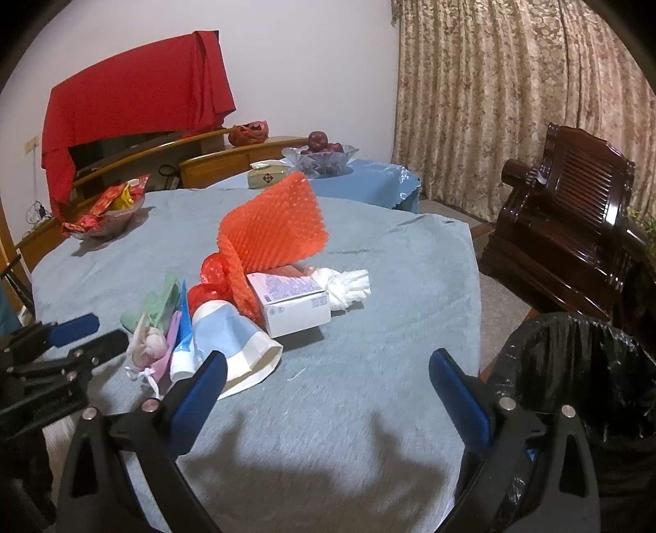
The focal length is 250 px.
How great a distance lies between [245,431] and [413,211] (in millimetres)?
1111

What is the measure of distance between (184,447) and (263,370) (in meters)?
0.146

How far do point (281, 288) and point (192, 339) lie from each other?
100 millimetres

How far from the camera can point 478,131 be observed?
1.530 meters

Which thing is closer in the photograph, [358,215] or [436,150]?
[358,215]

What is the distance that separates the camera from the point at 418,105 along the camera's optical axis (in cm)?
186.2

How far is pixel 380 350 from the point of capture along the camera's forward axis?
0.742ft

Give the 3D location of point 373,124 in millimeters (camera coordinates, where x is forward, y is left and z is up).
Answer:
(2070, -436, 1501)

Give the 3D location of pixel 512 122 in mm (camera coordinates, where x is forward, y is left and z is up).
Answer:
(1244, -1410, 1202)

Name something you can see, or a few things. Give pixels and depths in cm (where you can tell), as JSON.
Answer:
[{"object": "white carton", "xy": [291, 304], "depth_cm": 19.9}, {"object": "black-lined trash bin", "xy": [582, 369]}, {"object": "dark wooden armchair", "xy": [574, 230]}, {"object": "knotted white cloth", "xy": [344, 287], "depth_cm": 25.3}]

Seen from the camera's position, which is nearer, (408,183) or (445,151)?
(408,183)

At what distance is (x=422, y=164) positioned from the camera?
2.143m

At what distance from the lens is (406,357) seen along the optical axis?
0.214 meters

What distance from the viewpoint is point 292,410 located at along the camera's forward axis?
179 millimetres

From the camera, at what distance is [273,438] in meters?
0.160

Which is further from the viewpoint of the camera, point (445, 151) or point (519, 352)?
point (445, 151)

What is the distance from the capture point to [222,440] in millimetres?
154

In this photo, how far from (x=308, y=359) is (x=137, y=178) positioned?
2.483 ft
